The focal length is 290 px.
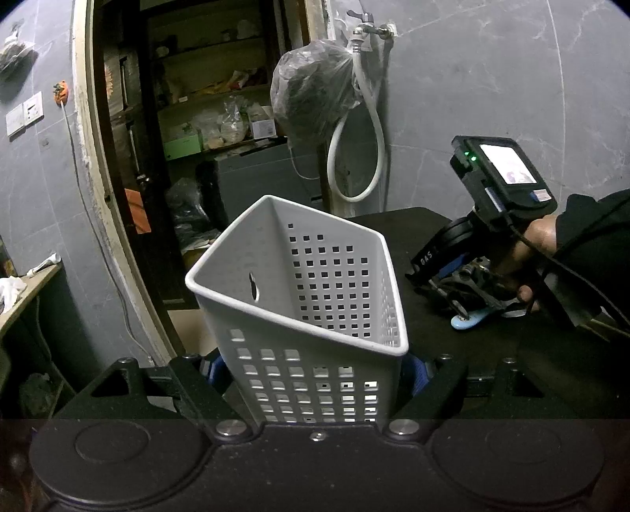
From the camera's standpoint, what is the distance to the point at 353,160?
0.84 metres

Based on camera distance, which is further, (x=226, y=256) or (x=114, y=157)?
(x=114, y=157)

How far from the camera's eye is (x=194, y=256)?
1.65 meters

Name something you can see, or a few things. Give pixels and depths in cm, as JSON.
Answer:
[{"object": "white perforated basket", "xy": [299, 299], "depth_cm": 21.8}, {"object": "hanging bag", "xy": [315, 95], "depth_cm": 59.1}]

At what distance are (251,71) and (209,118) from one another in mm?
435

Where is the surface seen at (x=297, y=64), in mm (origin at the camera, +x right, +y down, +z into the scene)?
(-50, -457, 532)

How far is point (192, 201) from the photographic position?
5.538 feet

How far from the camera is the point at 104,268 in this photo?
2.464 feet

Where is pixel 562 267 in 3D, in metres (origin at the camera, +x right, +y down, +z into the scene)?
(0.177, -0.003, 0.161)

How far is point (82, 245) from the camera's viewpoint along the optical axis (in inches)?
27.40

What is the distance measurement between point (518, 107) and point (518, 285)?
0.32m

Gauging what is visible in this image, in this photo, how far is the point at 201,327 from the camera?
1.54m

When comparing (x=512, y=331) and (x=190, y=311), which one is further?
(x=190, y=311)

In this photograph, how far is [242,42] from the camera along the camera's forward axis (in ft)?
4.97

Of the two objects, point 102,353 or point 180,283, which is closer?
point 102,353

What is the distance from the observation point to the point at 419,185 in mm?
686

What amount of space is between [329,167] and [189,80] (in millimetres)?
1622

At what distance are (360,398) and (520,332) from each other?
26.9cm
